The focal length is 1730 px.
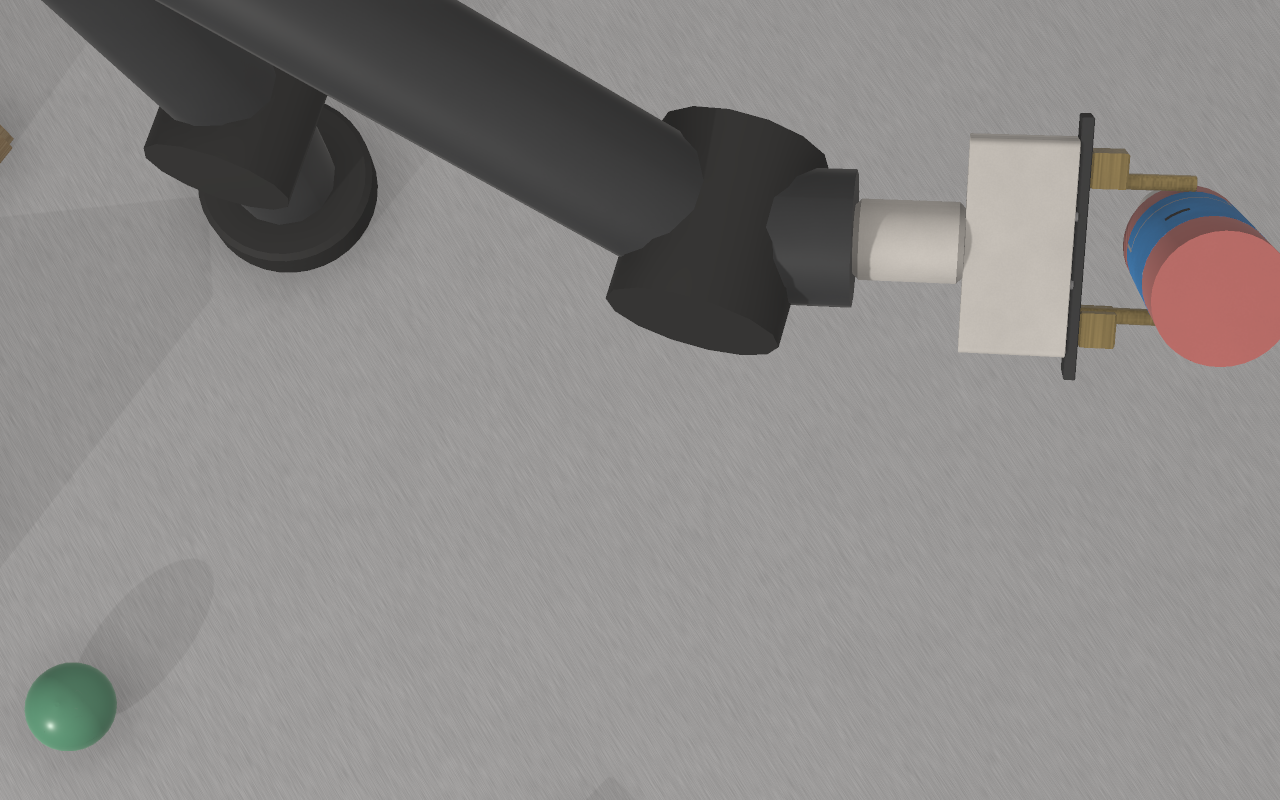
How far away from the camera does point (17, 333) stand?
1.203 metres

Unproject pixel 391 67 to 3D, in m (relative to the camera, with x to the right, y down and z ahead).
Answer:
(-0.115, -0.154, 0.803)

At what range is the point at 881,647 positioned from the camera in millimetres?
1160

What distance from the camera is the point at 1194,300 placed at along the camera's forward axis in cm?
74.9

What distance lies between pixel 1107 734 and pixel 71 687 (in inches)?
26.47

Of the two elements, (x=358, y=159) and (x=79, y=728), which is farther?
(x=358, y=159)

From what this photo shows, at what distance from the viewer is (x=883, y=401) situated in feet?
3.924

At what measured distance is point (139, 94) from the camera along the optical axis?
1.241 metres

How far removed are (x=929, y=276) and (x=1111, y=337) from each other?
0.095 meters

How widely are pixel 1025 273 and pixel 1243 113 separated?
1.556 feet

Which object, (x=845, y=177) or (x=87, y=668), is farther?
(x=87, y=668)

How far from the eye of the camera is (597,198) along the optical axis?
2.769 feet

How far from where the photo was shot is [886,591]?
3.831 ft

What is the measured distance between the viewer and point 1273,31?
1.257 metres

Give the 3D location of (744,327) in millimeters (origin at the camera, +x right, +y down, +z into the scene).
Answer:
(52, -36, 866)

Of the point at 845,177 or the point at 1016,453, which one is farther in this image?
the point at 1016,453

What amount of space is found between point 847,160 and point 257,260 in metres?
0.419
